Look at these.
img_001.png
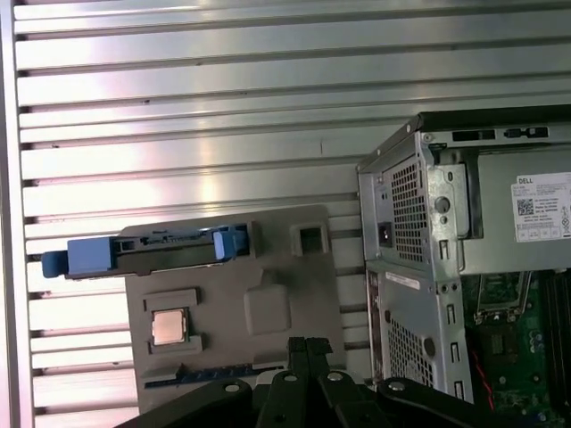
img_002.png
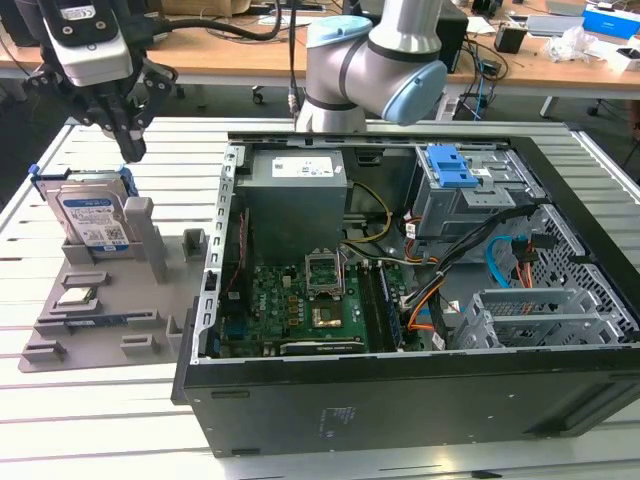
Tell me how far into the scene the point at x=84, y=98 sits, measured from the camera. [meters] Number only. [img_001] 0.382
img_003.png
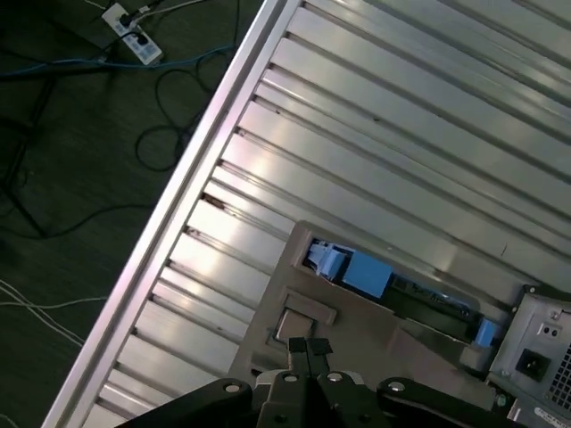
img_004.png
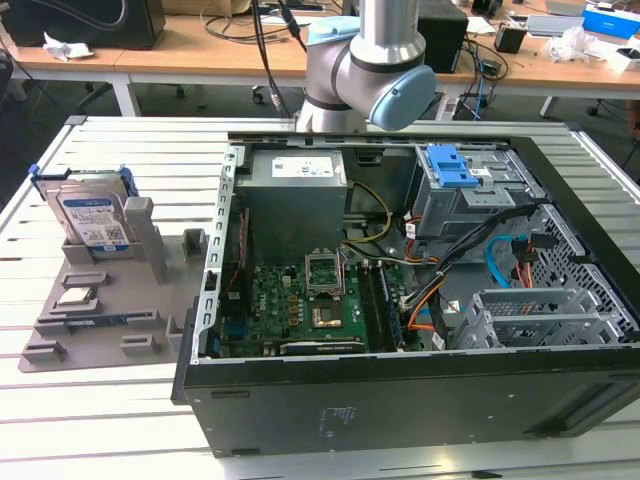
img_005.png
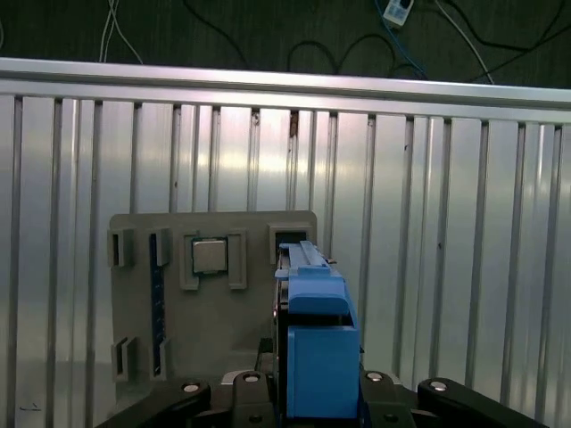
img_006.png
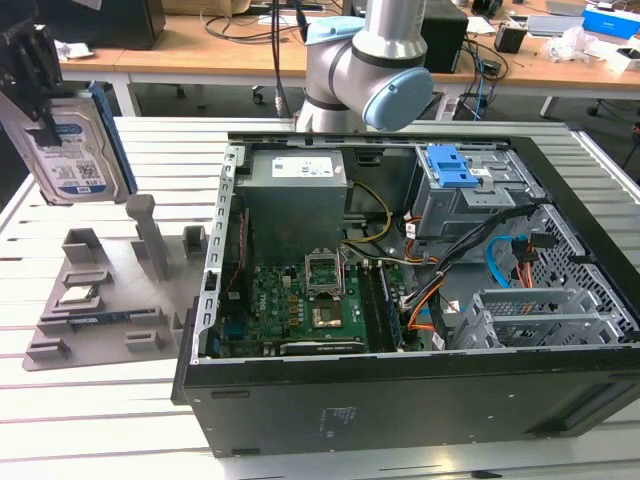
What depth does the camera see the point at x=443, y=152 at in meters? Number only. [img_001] 0.212
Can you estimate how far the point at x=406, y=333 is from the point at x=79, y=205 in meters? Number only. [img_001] 0.344
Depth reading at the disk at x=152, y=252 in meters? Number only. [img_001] 0.220
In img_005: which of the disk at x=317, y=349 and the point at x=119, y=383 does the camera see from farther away point at x=119, y=383
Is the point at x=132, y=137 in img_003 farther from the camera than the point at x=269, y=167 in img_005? yes
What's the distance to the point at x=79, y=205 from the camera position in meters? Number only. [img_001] 0.376
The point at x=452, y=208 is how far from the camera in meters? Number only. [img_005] 0.369
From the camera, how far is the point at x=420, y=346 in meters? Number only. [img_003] 0.312
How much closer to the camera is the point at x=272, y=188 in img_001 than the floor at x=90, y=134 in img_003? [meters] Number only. 0.827
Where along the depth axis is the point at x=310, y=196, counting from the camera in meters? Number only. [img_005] 0.367
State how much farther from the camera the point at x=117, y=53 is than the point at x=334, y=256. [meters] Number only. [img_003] 0.995
